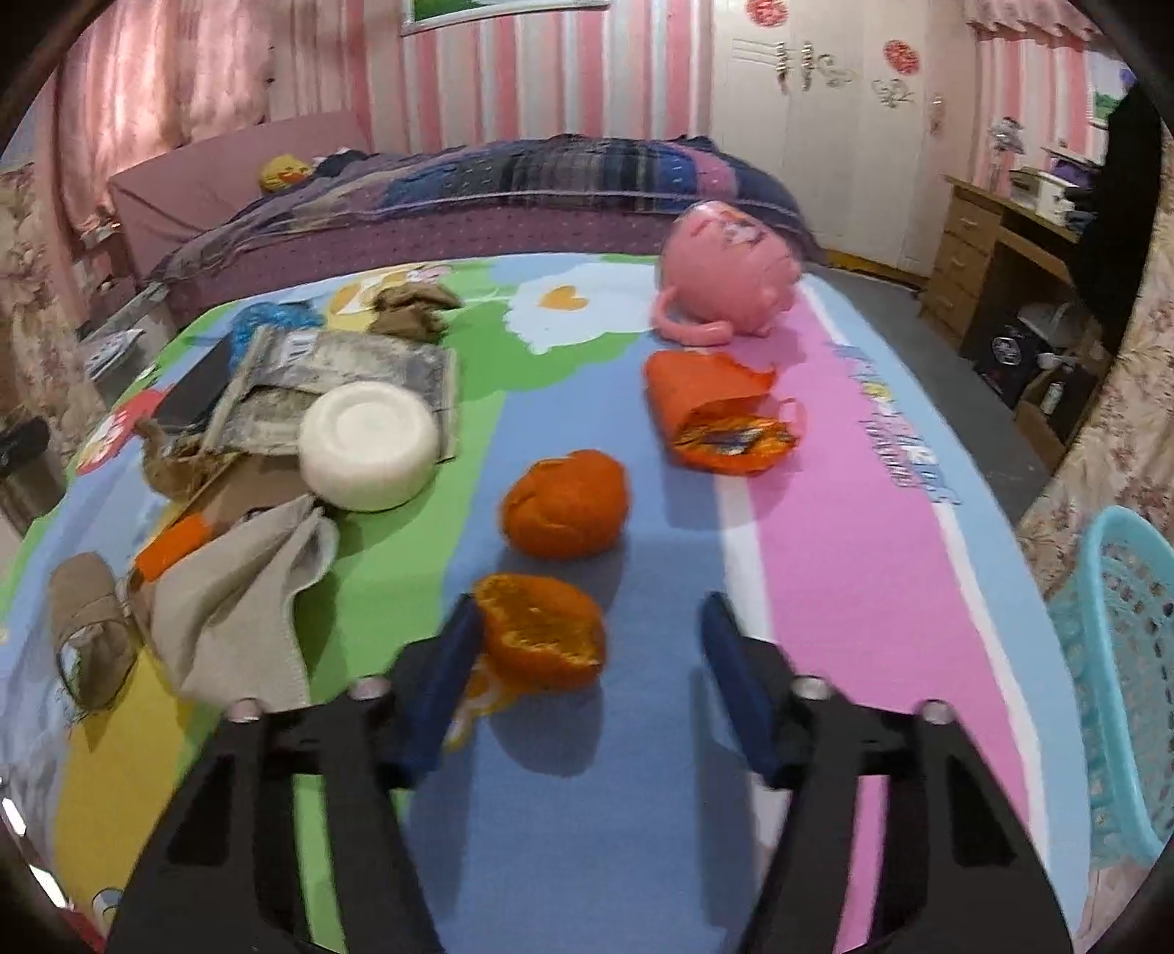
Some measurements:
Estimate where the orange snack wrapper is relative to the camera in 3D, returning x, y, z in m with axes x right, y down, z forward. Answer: (0.054, -0.022, 0.176)
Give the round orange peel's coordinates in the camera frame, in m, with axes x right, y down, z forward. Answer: (-0.007, 0.010, 0.135)
